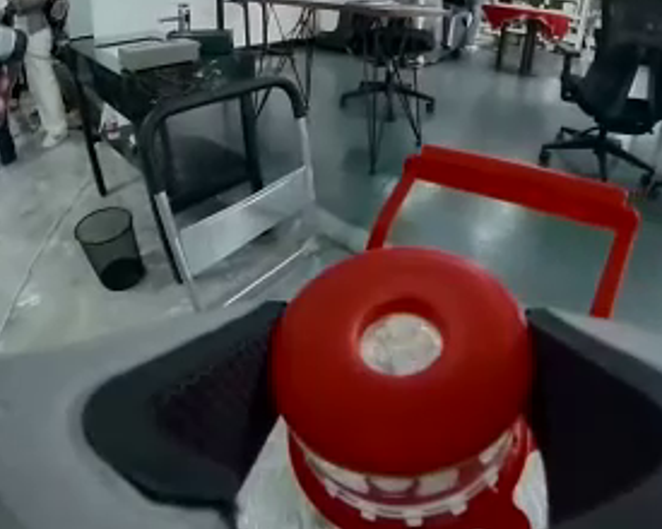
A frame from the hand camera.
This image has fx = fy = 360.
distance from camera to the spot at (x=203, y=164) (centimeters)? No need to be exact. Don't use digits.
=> one hundred fifty-six centimetres
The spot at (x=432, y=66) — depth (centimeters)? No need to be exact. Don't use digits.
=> three hundred twenty-eight centimetres
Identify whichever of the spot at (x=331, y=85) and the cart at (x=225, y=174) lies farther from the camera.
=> the spot at (x=331, y=85)
